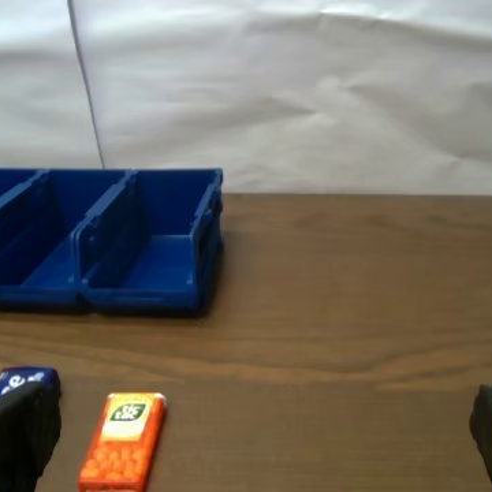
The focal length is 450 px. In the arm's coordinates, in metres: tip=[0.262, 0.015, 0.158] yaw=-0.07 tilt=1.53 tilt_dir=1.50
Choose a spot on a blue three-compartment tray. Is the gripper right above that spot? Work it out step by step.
Blue three-compartment tray: pixel (18, 238)
Going straight down, the gripper lands: below the image
Offset right in the image: about -0.250 m
Offset up in the image: about 0.299 m
Image right, in the arm's axes = (cos(yaw), sin(yaw)) = (cos(-0.07), sin(-0.07)) = (0.998, -0.070)
Image up, in the arm's axes = (-sin(yaw), cos(yaw)) = (0.070, 0.998)
Move = offset right * image right + offset up * image up = -0.250 * (0.998, -0.070) + 0.299 * (0.070, 0.998) = (-0.229, 0.316) m
Target = tip + move = (0.262, 0.015) + (-0.229, 0.316) = (0.033, 0.331) m
Length of the move = sqrt((-0.229)^2 + 0.316^2) = 0.390 m
Lined up (within 0.02 m)? 0.390 >= 0.02, so no
